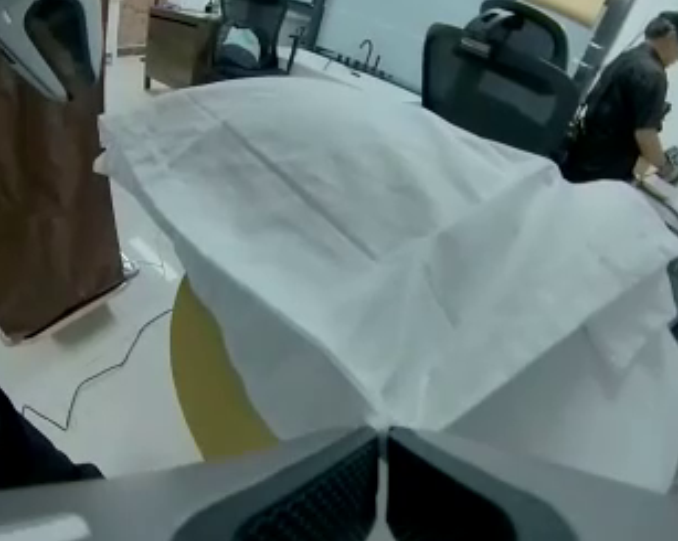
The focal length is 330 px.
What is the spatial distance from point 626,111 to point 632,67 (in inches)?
7.36

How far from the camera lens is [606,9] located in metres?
1.549

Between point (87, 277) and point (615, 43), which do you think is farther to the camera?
point (615, 43)

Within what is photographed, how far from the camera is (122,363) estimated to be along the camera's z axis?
96.0 cm

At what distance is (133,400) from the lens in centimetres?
89.1

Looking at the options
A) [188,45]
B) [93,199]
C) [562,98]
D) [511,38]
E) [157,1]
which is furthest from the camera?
[157,1]

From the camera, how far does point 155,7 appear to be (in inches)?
88.53

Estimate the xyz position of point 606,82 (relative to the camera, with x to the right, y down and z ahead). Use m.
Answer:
(1.124, -0.821, 1.043)

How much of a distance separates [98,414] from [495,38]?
141.5 centimetres

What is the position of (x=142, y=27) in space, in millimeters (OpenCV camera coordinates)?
(-2460, -2876, 3276)

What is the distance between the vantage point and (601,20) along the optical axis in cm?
160.6

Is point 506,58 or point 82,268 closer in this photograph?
point 506,58

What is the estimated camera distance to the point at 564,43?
559 millimetres

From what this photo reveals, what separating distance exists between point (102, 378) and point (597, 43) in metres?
3.340

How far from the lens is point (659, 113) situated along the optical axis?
0.877 meters

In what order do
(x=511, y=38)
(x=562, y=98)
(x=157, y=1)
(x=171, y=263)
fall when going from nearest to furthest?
(x=562, y=98) → (x=511, y=38) → (x=171, y=263) → (x=157, y=1)

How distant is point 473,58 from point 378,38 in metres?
2.500

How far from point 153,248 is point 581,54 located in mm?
2990

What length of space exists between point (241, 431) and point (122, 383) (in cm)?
91.6

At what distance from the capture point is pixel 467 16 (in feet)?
7.071

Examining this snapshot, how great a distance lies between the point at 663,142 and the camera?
1387 mm

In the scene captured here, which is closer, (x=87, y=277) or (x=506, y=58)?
(x=506, y=58)

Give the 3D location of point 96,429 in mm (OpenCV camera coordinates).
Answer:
(-691, 439, 802)
